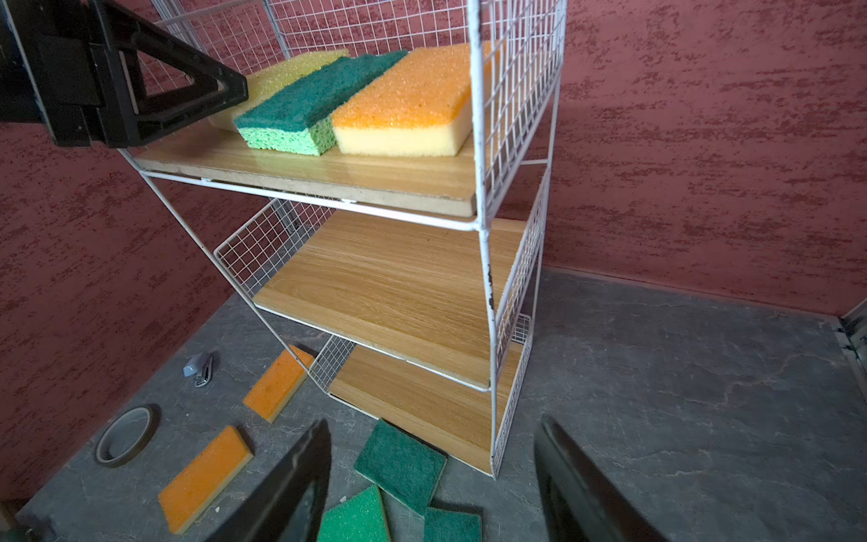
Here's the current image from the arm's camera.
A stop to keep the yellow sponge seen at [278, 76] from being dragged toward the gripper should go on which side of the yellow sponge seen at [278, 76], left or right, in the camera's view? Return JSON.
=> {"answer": "right"}
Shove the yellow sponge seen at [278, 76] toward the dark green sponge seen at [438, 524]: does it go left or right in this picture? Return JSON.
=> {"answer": "right"}
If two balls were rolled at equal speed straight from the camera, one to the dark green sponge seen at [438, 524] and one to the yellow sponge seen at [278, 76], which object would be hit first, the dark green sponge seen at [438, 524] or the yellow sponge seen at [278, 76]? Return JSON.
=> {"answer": "the yellow sponge"}
